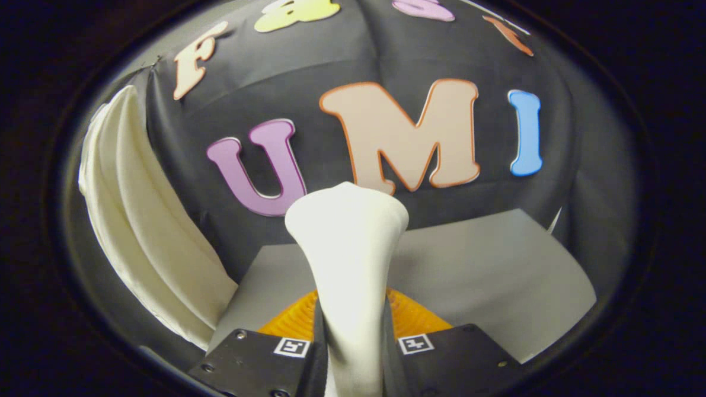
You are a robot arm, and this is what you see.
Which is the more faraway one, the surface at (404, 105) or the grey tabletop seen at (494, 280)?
Farther: the surface at (404, 105)
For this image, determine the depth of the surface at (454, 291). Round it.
0.19 m or so.
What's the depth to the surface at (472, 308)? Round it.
I'd estimate 0.16 m.
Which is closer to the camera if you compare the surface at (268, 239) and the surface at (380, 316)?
It's the surface at (380, 316).
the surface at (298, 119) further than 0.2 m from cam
Yes
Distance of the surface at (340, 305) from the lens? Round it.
I'd estimate 0.10 m.
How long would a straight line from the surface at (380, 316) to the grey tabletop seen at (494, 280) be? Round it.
Approximately 0.20 m.
